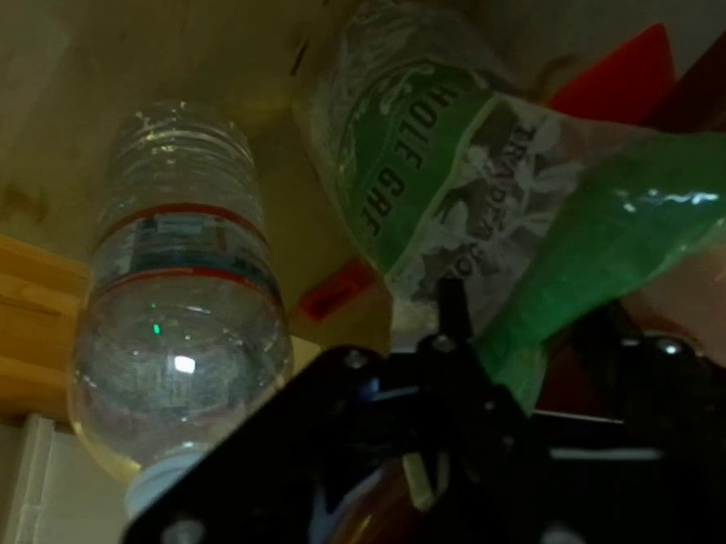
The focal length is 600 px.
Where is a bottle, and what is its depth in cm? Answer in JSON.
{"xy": [181, 360], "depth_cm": 16.0}
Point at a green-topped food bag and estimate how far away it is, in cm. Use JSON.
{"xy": [504, 195], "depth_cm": 16.9}
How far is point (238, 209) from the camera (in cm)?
21.4
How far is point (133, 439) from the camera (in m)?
0.155
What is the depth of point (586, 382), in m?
0.241
